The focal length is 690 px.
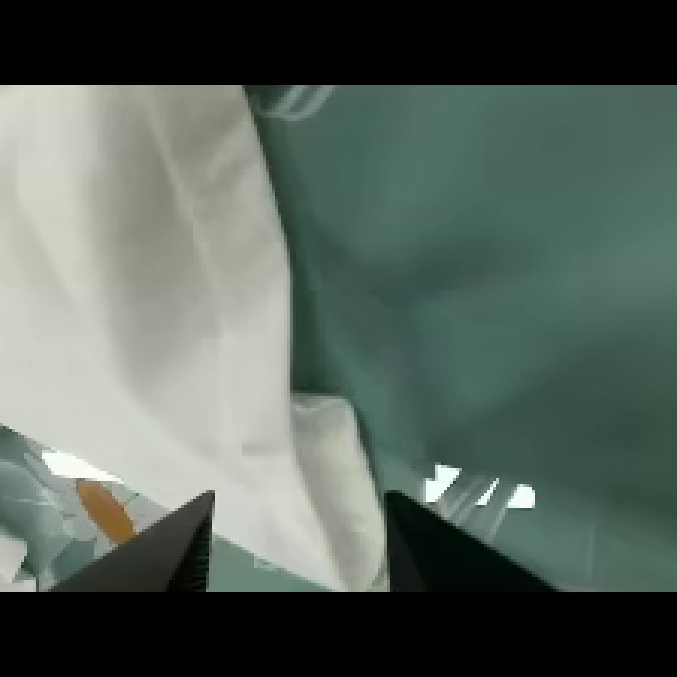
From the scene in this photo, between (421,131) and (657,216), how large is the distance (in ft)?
0.149

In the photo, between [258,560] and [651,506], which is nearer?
[651,506]

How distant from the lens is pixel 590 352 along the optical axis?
5.31 inches

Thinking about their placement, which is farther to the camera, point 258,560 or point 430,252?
point 258,560

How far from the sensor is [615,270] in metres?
0.124

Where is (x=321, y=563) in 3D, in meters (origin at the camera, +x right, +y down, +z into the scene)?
(0.008, 0.057, 0.211)

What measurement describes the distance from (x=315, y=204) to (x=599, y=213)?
0.204 feet

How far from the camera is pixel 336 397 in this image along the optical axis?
188 mm

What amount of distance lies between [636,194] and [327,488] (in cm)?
11.2

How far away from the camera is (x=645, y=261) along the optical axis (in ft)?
0.395

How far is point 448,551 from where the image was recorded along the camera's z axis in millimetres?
151

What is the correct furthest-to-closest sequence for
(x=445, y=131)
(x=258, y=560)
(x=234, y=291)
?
(x=258, y=560) → (x=234, y=291) → (x=445, y=131)

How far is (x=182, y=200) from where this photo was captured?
0.590ft

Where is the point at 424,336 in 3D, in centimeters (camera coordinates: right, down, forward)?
(3.0, -0.9, 15.9)

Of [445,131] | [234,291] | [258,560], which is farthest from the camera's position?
[258,560]

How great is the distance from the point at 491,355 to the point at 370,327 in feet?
0.101

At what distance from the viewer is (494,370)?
0.496 ft

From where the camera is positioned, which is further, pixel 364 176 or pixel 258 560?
pixel 258 560

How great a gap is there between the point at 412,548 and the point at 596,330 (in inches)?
2.65

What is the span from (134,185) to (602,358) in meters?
0.123

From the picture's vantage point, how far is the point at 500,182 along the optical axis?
0.427 feet

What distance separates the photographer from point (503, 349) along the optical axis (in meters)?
0.147

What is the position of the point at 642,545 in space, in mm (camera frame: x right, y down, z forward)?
(74, 36, 148)
